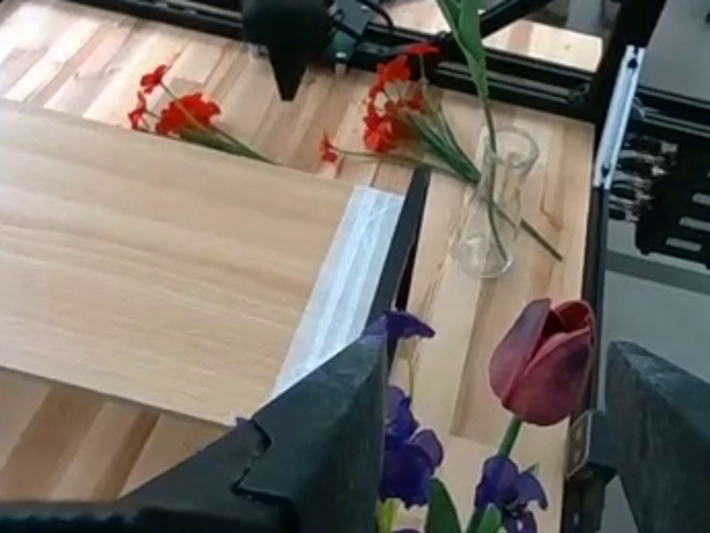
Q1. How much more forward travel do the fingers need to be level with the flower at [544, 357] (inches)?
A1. 4.1 in along the approach axis.

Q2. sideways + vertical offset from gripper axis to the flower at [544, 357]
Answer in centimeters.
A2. The gripper should go 2.3 cm to the right and 5.3 cm down.

